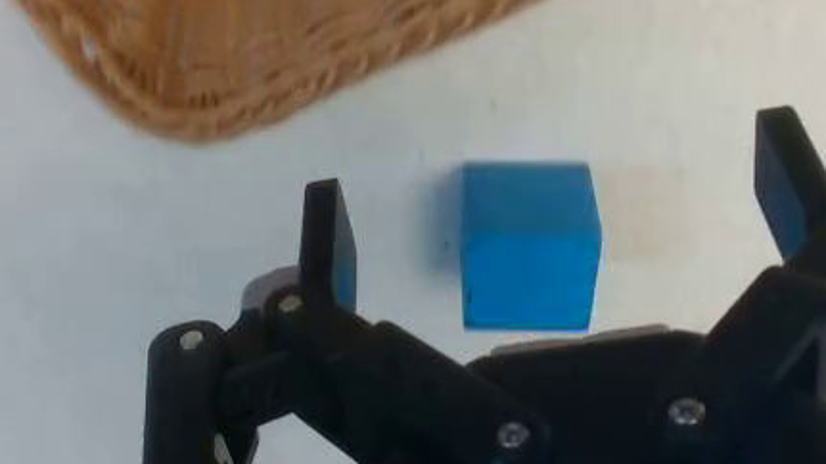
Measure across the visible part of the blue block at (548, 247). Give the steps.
Real size ≈ 5.2 cm
Edges: (458, 247), (600, 247)
Size in the image = 600 − 458 = 142 px
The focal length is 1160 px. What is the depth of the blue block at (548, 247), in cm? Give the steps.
Depth = focal length × real size / size in the image = 1160 × 5.2 / 142 = 42.5 cm
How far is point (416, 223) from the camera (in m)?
0.484
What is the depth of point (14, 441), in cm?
58.2
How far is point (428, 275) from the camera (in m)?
0.503
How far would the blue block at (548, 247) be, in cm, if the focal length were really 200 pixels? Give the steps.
Depth = focal length × real size / size in the image = 200 × 5.2 / 142 = 7.3 cm
